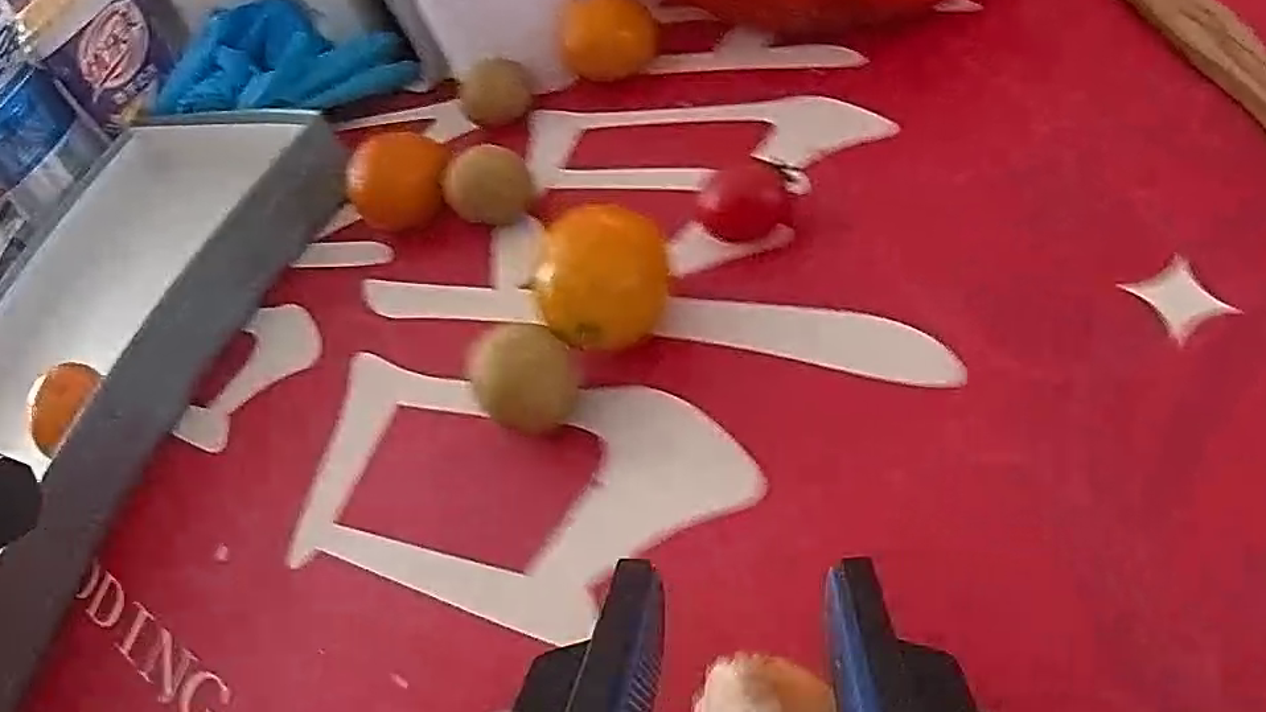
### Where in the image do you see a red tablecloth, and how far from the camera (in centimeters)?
x=1067, y=476, 15 centimetres

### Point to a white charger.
Not visible

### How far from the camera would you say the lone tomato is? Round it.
20 centimetres

